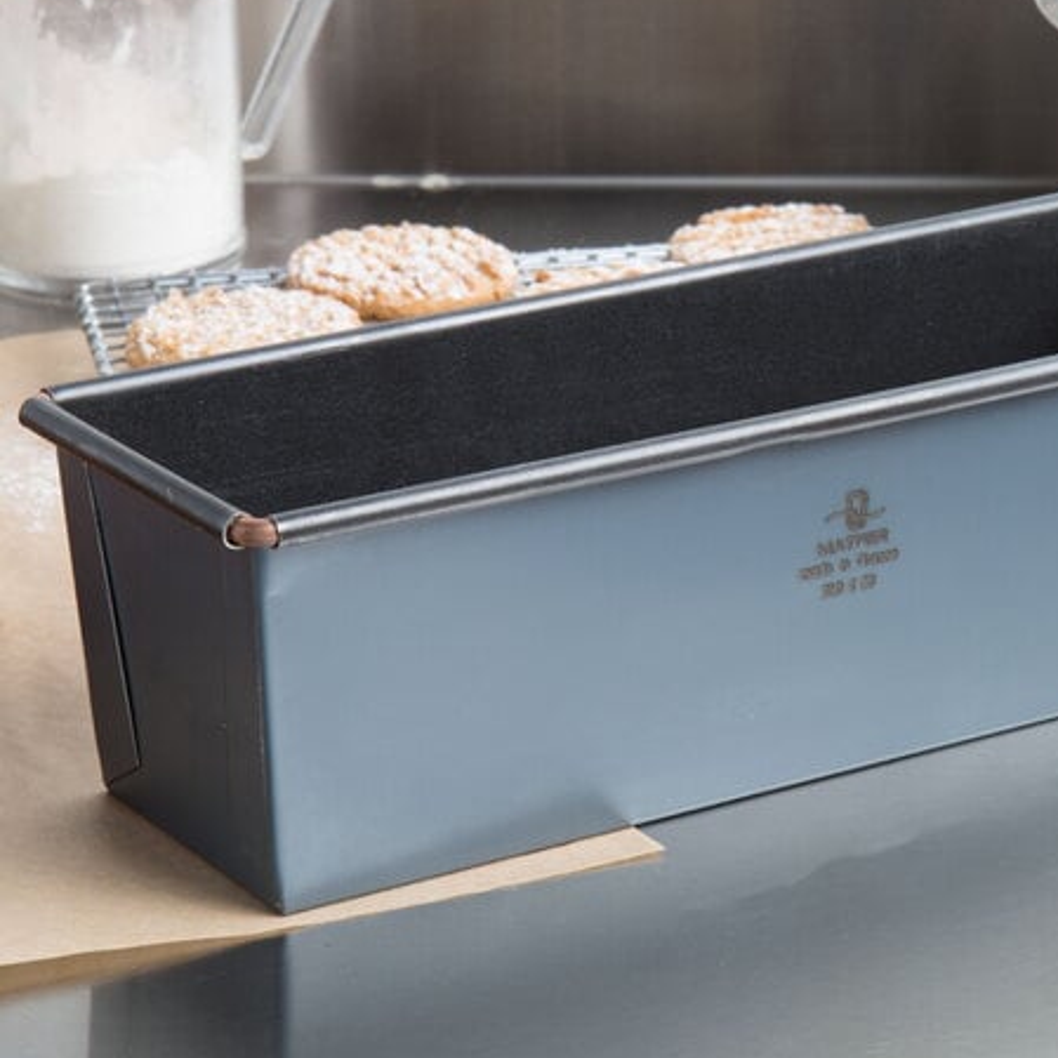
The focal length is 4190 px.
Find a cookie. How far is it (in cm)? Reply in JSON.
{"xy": [229, 321], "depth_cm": 121.0}
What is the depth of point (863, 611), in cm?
96.9
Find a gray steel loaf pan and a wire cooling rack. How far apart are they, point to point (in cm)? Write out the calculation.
Gray steel loaf pan: pixel (701, 529), depth ≈ 93.9 cm
Wire cooling rack: pixel (151, 288), depth ≈ 127.8 cm
Gap in the image plane ≈ 18.0 cm
Depth gap = 127.8 - 93.9 = 33.9 cm
Straight-line distance = sqrt(gap in the image plane^2 + depth gap^2) = sqrt(18.0^2 + 33.9^2) = 38.4 cm
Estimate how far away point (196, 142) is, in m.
1.295
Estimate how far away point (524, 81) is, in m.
1.402
